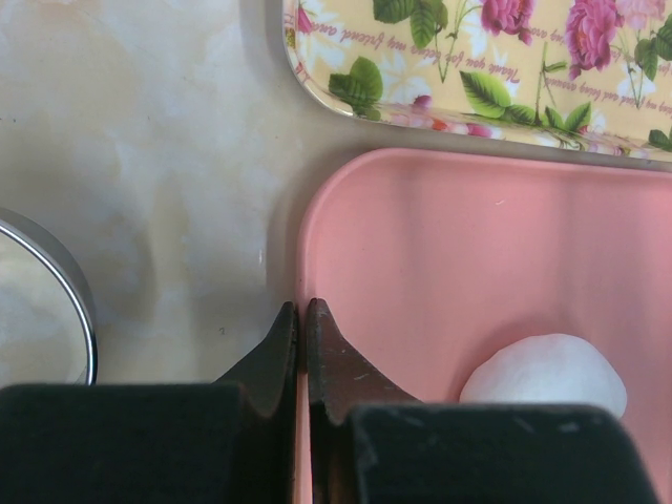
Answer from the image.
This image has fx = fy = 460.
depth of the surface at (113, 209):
13 cm.
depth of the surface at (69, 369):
13 cm.
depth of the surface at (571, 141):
18 cm.
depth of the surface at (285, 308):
14 cm.
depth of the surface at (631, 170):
21 cm.
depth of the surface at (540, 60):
18 cm.
